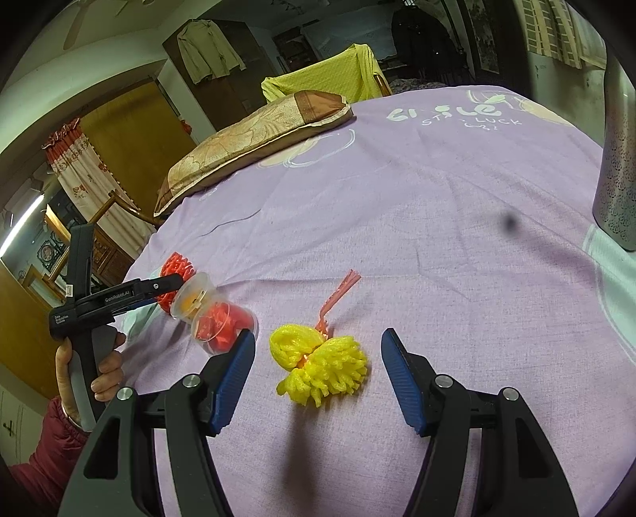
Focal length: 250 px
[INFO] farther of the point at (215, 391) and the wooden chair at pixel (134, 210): wooden chair at pixel (134, 210)
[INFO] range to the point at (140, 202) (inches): 61.5
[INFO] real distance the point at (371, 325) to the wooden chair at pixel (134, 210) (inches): 48.9
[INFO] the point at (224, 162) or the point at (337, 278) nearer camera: point at (337, 278)
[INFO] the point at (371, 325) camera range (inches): 6.1
